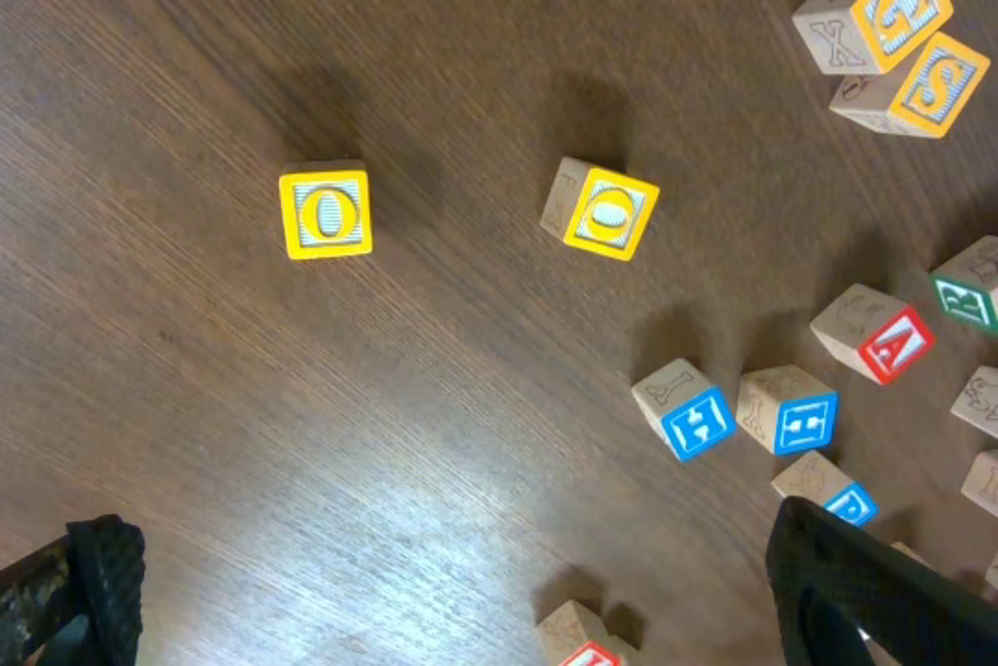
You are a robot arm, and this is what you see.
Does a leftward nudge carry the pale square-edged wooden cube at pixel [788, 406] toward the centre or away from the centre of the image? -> toward the centre
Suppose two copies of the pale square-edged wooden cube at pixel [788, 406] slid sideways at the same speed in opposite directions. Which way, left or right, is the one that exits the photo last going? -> left
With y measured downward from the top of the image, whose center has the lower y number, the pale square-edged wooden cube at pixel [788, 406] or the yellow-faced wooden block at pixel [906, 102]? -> the yellow-faced wooden block
